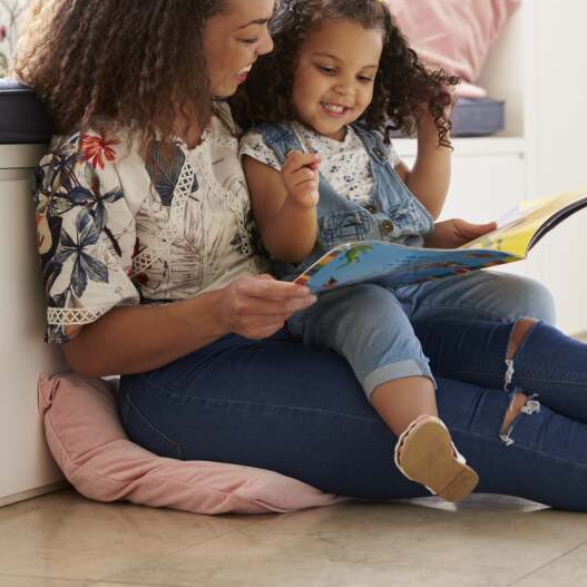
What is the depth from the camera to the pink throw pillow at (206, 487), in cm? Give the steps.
Edges: (42, 377), (311, 508)
Real size across the view ~ 37.0 cm
Apparent size = sqrt((311 - 42)**2 + (508 - 377)**2) = 299 px
Focal length ~ 1470 px
Depth = focal length * real size / apparent size = 1470 * 37.0 / 299 = 181.9 cm
